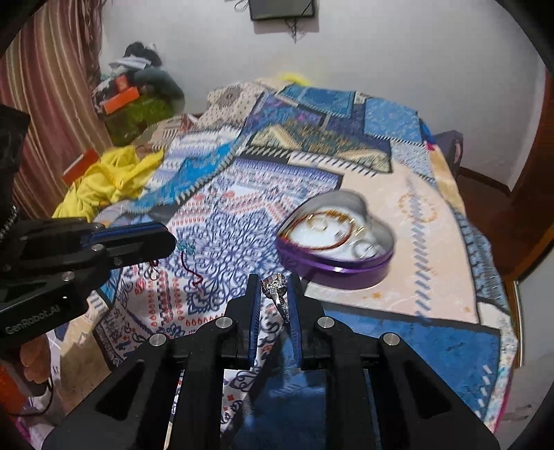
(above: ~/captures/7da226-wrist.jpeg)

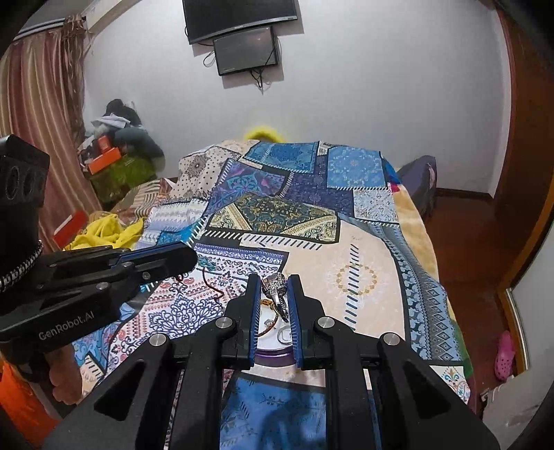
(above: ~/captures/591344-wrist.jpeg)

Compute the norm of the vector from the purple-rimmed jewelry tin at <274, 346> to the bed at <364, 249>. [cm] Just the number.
20.0
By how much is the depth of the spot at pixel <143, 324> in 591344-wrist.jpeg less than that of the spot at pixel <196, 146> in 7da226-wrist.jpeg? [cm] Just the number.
30.9
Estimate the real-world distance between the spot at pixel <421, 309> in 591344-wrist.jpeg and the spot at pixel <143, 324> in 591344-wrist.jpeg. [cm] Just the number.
35.4
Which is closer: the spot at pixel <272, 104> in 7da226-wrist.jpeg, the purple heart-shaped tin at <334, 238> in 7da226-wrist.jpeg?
purple heart-shaped tin at <334, 238> in 7da226-wrist.jpeg
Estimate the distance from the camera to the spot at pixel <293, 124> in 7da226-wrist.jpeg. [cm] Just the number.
36.4
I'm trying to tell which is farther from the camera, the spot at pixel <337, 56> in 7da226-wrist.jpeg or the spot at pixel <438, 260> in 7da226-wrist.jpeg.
spot at pixel <337, 56> in 7da226-wrist.jpeg
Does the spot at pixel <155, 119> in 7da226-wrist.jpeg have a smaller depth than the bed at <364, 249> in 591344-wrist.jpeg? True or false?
False
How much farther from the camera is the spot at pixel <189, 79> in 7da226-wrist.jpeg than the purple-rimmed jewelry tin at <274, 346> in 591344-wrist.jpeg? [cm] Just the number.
111.2
